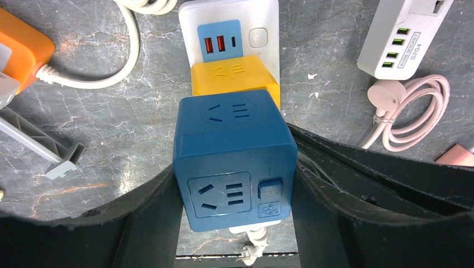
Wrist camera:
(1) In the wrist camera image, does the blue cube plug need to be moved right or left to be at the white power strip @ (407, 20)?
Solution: Right.
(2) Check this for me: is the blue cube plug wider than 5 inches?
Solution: No.
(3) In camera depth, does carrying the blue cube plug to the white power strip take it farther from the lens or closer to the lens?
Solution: Farther.
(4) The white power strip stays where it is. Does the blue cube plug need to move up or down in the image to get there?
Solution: Up.
